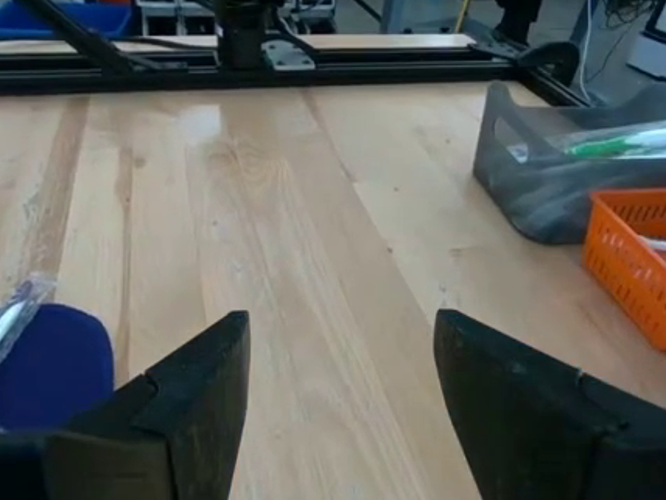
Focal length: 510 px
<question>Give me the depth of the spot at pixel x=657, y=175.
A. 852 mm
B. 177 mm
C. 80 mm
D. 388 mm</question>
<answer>D</answer>
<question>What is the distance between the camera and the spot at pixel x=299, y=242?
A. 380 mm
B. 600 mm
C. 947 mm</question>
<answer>A</answer>
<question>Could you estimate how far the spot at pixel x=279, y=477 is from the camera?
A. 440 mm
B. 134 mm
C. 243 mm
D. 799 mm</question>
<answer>C</answer>
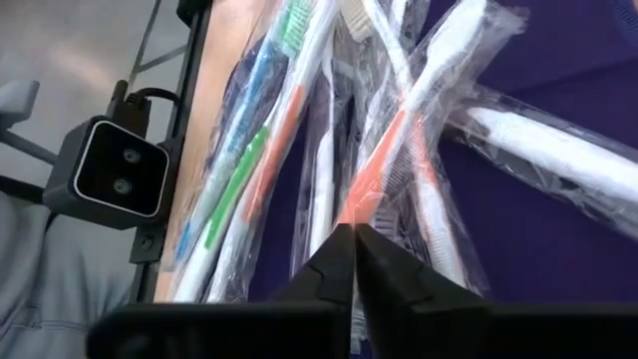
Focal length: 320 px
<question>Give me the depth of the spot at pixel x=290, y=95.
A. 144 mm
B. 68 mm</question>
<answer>A</answer>
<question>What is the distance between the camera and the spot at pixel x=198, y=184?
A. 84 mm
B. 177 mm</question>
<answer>B</answer>
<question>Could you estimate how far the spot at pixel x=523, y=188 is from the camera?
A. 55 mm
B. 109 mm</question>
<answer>B</answer>
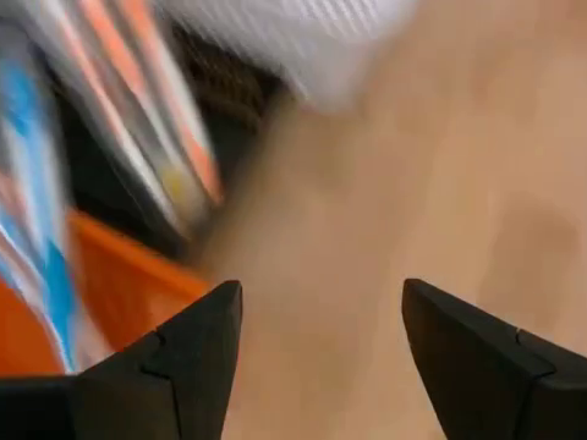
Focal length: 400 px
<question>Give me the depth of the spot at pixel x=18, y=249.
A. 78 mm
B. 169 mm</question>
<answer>B</answer>
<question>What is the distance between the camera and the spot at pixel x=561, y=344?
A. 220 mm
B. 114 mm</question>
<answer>A</answer>
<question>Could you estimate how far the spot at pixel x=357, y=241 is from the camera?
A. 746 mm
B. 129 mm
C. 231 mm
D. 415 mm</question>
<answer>C</answer>
